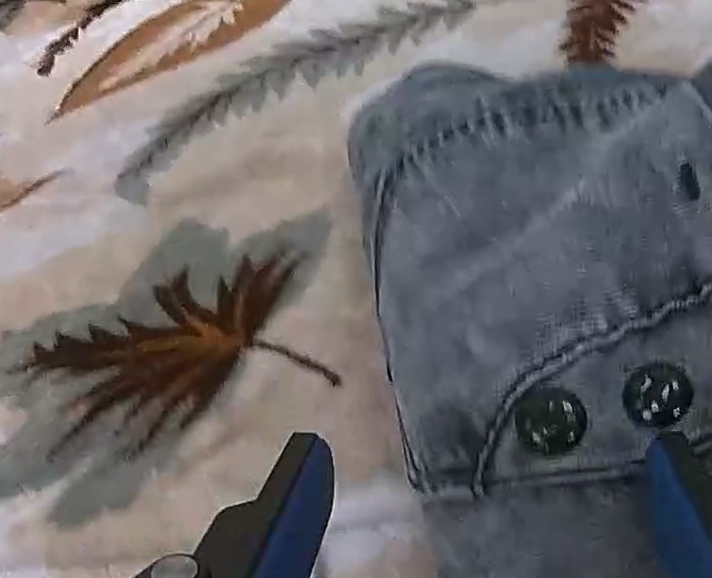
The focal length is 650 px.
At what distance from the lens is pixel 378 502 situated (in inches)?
7.15

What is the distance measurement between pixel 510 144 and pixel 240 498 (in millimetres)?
133

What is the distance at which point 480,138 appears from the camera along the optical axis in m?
0.175

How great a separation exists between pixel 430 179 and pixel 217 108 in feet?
0.644

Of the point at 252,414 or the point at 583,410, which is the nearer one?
the point at 583,410

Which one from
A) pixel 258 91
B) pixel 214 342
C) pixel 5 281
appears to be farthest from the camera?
pixel 258 91

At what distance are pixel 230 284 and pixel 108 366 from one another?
0.190 feet

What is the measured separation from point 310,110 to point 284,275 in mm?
107

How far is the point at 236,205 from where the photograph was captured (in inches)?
10.95

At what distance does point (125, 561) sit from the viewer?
0.182 metres

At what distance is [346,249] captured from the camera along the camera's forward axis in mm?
249

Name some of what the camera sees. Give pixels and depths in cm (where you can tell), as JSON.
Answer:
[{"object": "leaf-print blanket", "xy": [88, 210], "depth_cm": 29.8}, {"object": "blue denim pants", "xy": [654, 294]}]

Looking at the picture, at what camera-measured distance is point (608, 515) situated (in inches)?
4.46

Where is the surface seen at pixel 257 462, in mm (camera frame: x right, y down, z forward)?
(-33, 54, 198)

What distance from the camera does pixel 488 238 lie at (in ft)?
0.513

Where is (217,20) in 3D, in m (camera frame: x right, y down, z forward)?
(-0.103, -0.183, 0.413)

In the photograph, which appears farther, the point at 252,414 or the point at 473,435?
the point at 252,414

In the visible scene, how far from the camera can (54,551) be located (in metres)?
0.187
